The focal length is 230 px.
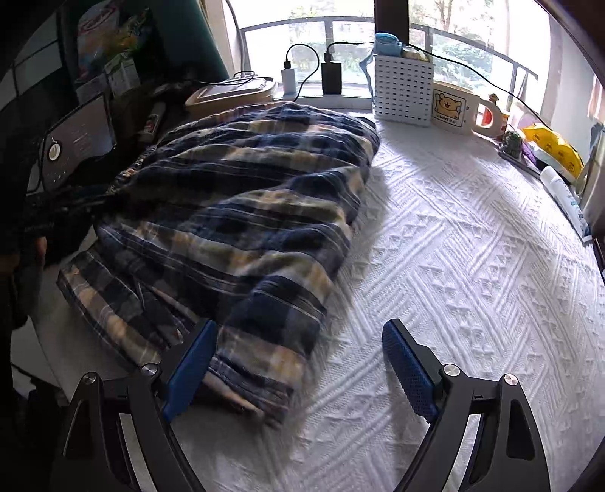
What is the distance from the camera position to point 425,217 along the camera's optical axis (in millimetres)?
166

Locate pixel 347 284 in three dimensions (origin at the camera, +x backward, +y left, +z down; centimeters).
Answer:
(-13.8, -2.8, 1.4)

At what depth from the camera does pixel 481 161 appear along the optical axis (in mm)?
222

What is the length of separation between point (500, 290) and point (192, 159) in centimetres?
24.4

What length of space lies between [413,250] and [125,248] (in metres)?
0.202

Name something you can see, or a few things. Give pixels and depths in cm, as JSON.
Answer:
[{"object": "leg hem", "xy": [257, 379], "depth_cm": 9.2}]

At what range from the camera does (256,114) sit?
177 mm

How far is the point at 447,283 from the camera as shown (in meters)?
0.128

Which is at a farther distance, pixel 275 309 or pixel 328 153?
pixel 328 153

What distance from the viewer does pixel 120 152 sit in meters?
0.308

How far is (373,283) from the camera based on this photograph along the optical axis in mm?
137

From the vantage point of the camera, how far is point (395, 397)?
0.310 ft

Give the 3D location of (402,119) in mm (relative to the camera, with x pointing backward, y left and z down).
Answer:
(-297, -162, -225)

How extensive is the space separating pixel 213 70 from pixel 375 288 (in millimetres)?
540

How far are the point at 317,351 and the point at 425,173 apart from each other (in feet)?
0.672

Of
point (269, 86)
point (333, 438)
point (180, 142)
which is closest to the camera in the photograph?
point (333, 438)

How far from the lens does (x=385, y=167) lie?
0.216 meters

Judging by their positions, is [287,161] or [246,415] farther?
[287,161]
